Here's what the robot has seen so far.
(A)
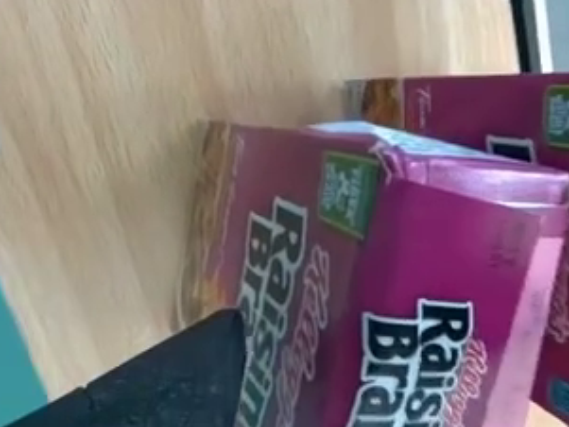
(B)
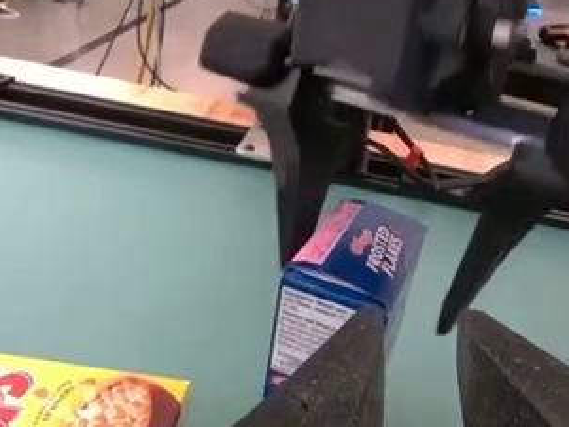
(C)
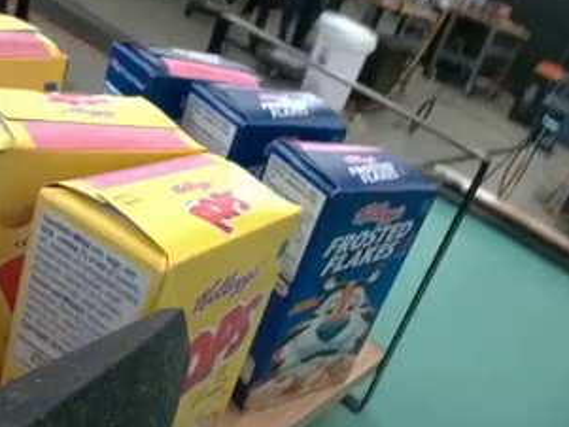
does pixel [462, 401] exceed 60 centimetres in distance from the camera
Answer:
No.
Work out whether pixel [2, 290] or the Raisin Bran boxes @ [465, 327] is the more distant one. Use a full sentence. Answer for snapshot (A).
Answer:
When pixel [2, 290] and the Raisin Bran boxes @ [465, 327] are compared by camera distance, the farther is pixel [2, 290].
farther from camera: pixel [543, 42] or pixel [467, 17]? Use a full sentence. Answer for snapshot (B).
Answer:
Between pixel [543, 42] and pixel [467, 17], the one lying at greater depth is pixel [543, 42].
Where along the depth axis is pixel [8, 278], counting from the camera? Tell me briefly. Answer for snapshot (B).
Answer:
The camera's distance to pixel [8, 278] comes out to 39.8 centimetres.
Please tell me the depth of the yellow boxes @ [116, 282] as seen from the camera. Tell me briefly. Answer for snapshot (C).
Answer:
The depth of the yellow boxes @ [116, 282] is 15.8 centimetres.
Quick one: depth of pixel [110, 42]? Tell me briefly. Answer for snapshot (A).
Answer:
The camera sees pixel [110, 42] at a depth of 19.5 centimetres.
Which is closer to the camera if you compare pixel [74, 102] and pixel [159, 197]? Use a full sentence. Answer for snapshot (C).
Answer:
In the comparison between pixel [74, 102] and pixel [159, 197], the closer to the camera is pixel [159, 197].
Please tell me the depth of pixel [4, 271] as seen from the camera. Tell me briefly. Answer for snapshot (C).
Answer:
Pixel [4, 271] has a depth from the camera of 19.9 centimetres.
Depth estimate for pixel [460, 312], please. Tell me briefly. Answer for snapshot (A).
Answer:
Measured from the camera, pixel [460, 312] is 9.5 centimetres away.
